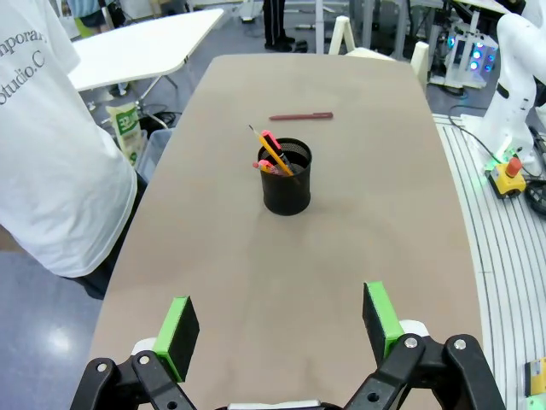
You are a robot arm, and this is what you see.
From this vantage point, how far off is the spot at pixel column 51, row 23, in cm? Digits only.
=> 43.5
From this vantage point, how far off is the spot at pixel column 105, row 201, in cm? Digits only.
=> 61.1
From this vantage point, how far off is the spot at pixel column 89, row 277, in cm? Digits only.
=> 65.2
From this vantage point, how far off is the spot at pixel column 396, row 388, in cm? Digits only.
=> 7.5
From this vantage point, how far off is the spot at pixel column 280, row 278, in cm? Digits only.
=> 45.6
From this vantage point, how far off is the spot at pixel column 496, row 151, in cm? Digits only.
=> 70.3
